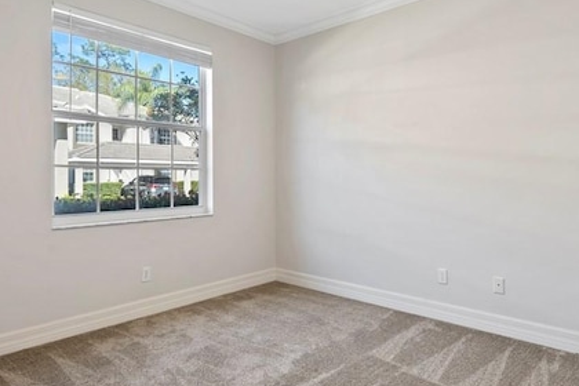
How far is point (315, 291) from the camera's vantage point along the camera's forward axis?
13.5ft

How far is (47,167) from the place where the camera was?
2938mm

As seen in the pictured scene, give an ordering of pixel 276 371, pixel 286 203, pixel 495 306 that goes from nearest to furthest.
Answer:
pixel 276 371 → pixel 495 306 → pixel 286 203

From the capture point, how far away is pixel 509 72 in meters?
2.84

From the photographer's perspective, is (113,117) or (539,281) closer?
(539,281)

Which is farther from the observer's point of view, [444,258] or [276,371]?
[444,258]

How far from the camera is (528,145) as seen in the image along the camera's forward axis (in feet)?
9.10

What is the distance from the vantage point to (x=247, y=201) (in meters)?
4.31

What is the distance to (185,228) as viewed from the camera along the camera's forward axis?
12.4 feet

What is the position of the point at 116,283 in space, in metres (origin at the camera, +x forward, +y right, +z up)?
(3.33, -1.32, -0.69)

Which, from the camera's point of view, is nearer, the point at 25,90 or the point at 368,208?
the point at 25,90

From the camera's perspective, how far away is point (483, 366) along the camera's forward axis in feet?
8.24

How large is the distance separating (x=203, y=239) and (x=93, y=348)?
4.22 feet

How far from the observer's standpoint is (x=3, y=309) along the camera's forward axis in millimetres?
2798

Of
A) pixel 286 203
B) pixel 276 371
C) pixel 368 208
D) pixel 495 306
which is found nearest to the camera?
pixel 276 371

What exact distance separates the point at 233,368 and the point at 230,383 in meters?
0.18

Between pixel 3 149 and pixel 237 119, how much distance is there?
199 cm

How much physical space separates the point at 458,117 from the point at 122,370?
2.84 m

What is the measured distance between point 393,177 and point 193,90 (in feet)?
6.60

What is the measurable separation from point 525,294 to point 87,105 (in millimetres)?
3448

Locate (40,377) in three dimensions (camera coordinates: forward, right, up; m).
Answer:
(2.50, -1.40, -1.03)

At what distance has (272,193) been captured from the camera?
4.55 meters

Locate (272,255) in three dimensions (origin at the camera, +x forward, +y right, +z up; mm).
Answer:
(4580, -176, -668)
